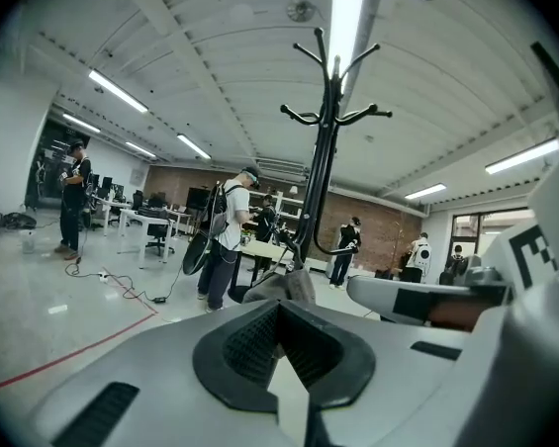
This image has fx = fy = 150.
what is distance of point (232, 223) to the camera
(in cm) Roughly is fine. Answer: 133 centimetres.
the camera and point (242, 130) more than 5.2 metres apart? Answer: No.
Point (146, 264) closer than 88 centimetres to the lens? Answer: No.
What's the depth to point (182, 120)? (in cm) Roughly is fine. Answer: 261 centimetres.
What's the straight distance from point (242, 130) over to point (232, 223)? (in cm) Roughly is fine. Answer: 251 centimetres.
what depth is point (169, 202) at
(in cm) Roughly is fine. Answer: 452 centimetres.
